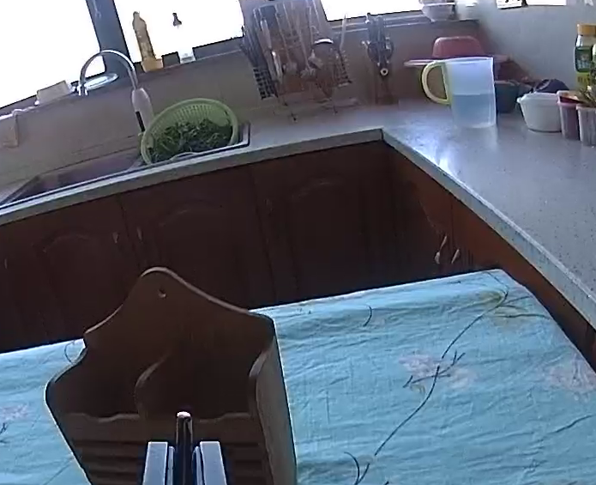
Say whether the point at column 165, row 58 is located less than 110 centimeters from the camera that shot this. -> no
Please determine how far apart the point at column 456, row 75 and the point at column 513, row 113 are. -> 22.4 centimeters
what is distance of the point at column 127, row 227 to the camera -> 135.8 centimeters
